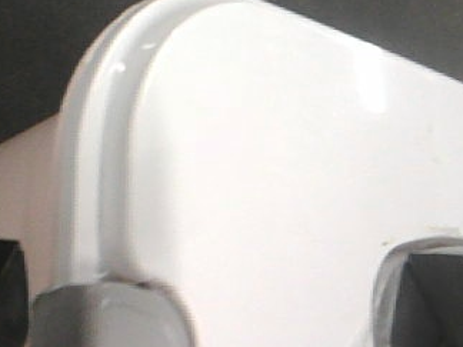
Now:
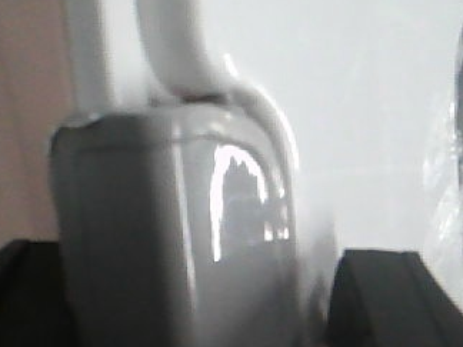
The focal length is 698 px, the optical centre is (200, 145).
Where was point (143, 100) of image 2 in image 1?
[95, 277]
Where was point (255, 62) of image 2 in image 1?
[172, 264]
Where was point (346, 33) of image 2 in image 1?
[255, 256]
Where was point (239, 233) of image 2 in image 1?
out of view
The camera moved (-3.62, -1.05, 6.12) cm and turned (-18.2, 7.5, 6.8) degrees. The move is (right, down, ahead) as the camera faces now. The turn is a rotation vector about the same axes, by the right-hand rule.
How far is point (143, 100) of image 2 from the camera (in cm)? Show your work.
Match in image 1: (95, 277)
Lens distortion: small
Corrected for the turn = (95, 277) rotated by (18.2, -7.5, -6.8) degrees = (4, 71)
Parallax in x = 4 - 143 = -139 px
Pixels from centre = 4 - 200 = -196 px
Depth = (focal length · move right - pixels from centre · move ahead) / parallax = (698 · (-3.62) - (-196) · 6.12) / (-139) = (-2526.76 - (-1199.52)) / (-139) = -1327.24 / (-139) = 9.5 cm
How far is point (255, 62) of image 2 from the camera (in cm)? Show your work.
Match in image 1: (172, 264)
Lens distortion: small
Corrected for the turn = (172, 264) rotated by (18.2, -7.5, -6.8) degrees = (80, 49)
Parallax in x = 80 - 255 = -175 px
Pixels from centre = 80 - 200 = -120 px
Depth = (focal length · move right - pixels from centre · move ahead) / parallax = (698 · (-3.62) - (-120) · 6.12) / (-175) = (-2526.76 - (-734.4)) / (-175) = -1792.36 / (-175) = 10.2 cm
